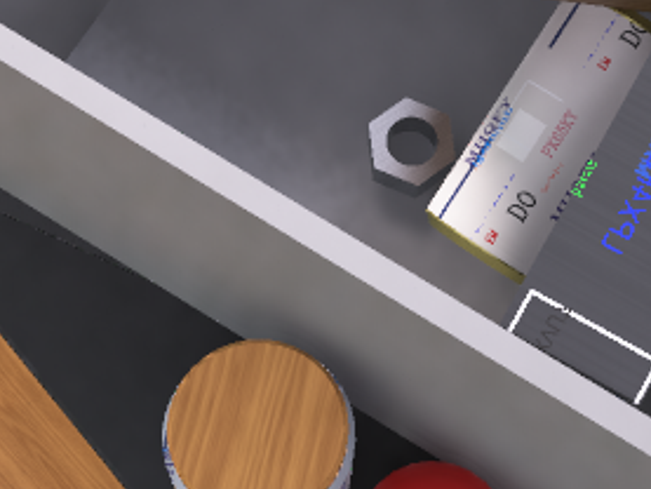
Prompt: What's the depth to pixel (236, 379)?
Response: 30.7 in

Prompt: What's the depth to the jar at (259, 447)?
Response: 30.4 in

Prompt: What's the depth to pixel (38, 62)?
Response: 27.4 in

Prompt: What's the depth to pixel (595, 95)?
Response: 30.8 in

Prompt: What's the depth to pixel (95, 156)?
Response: 29.2 in

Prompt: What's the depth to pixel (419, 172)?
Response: 35.1 in

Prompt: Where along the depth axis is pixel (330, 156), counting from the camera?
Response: 36.0 in

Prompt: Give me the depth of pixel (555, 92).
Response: 31.0 in

